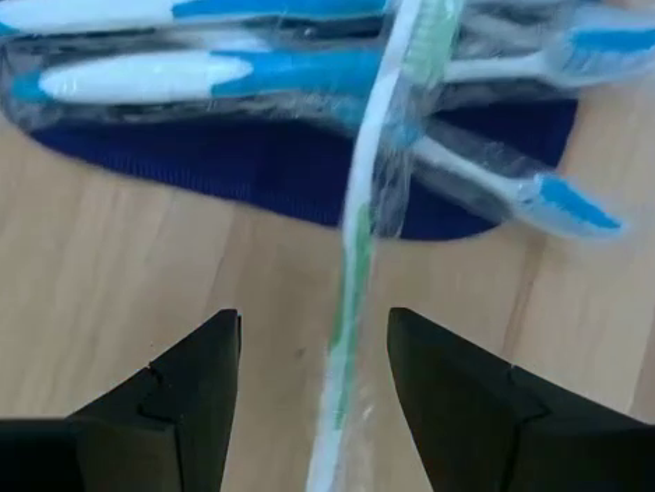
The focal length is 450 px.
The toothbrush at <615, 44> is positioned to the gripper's right.
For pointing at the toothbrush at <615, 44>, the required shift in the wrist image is up.
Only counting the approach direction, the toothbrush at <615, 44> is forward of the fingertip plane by 3 centimetres.
